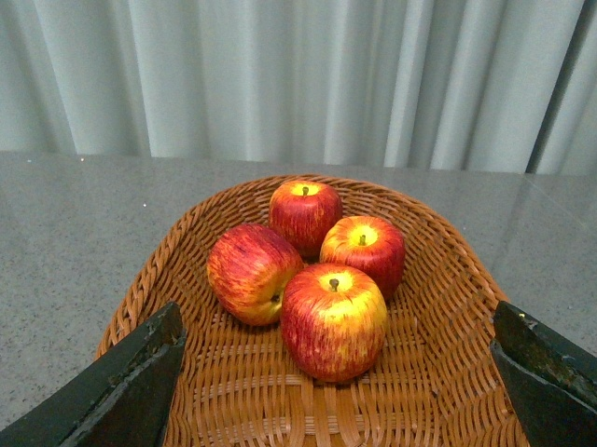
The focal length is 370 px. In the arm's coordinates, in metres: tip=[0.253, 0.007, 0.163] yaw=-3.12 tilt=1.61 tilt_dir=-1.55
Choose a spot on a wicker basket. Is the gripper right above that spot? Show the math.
Wicker basket: pixel (234, 401)
Going straight down, the gripper lands: below the picture
Offset right in the picture ≈ -0.044 m
Offset up in the picture ≈ 0.078 m
Picture right, in the arm's axes = (cos(yaw), sin(yaw)) = (cos(-3.12), sin(-3.12)) = (-1.000, -0.022)
Picture up, in the arm's axes = (-sin(yaw), cos(yaw)) = (0.022, -1.000)
Move = offset right · picture right + offset up · picture up = -0.044 · (-1.000, -0.022) + 0.078 · (0.022, -1.000) = (0.046, -0.077) m
Goal = tip + move = (0.253, 0.007) + (0.046, -0.077) = (0.299, -0.070) m
Length of the move = √(0.046² + (-0.077)²) = 0.090 m
Lined up (within 0.02 m)? 0.090 ≥ 0.02, so no
